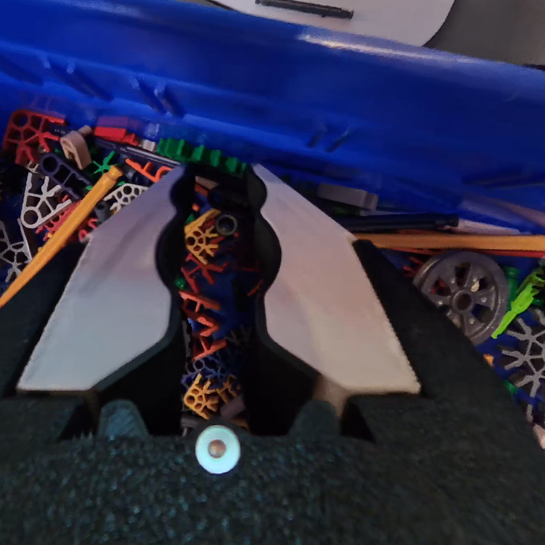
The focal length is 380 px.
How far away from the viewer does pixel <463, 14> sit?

15.4 cm

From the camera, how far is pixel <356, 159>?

11.0 cm

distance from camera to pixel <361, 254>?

9.4 cm

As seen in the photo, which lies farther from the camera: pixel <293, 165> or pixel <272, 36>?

Pixel <293, 165>

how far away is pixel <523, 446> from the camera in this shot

6.6 cm

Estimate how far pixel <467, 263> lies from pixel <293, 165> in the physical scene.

7.9 cm

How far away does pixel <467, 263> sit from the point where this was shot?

15.9 cm

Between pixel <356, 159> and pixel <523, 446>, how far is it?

7.4 cm

